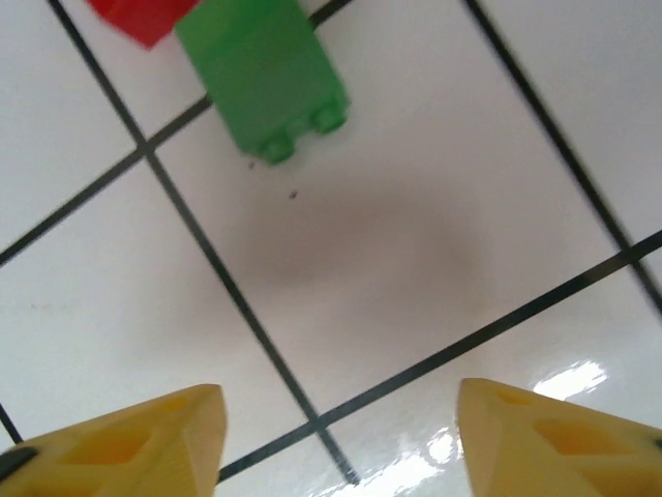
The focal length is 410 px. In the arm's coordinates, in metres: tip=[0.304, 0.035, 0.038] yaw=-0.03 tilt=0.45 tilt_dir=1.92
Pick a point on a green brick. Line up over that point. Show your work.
Green brick: at (264, 88)
Where the gripper would land: (355, 363)
Offset right in the image: about -0.020 m
Offset up in the image: about 0.076 m
Image right, in the arm's axes = (cos(yaw), sin(yaw)) = (cos(-0.03), sin(-0.03)) = (1.000, -0.030)
Image up, in the arm's axes = (-sin(yaw), cos(yaw)) = (0.030, 1.000)
Move = offset right * image right + offset up * image up = -0.020 * (1.000, -0.030) + 0.076 * (0.030, 1.000) = (-0.018, 0.077) m
Goal = tip + move = (0.304, 0.035) + (-0.018, 0.077) = (0.286, 0.112) m
Length of the move = sqrt((-0.018)^2 + 0.077^2) = 0.079 m
Lined up to begin with (within 0.02 m)? 0.079 >= 0.02, so no
